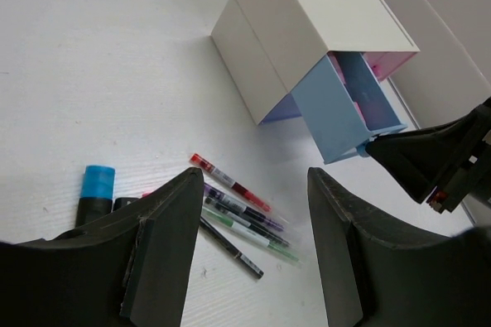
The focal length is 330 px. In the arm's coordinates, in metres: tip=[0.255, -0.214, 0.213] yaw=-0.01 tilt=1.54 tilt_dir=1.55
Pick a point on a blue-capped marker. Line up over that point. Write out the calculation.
Blue-capped marker: at (94, 204)
Spot straight below the gripper: (147, 275)
Error right in the image ≈ -0.060 m
Error up in the image ≈ 0.047 m
Image right, in the arm's axes = (cos(yaw), sin(yaw)) = (cos(-0.01), sin(-0.01)) = (1.000, -0.010)
Image up, in the arm's axes = (-sin(yaw), cos(yaw)) = (0.010, 1.000)
Move = error right × image right + error up × image up = -0.060 × (1.000, -0.010) + 0.047 × (0.010, 1.000) = (-0.060, 0.048) m
Target = tip + move = (0.255, -0.214) + (-0.060, 0.048) = (0.195, -0.166) m
Length of the move = √((-0.060)² + 0.048²) = 0.077 m
Already lined up (within 0.02 m)? 0.077 ≥ 0.02, so no
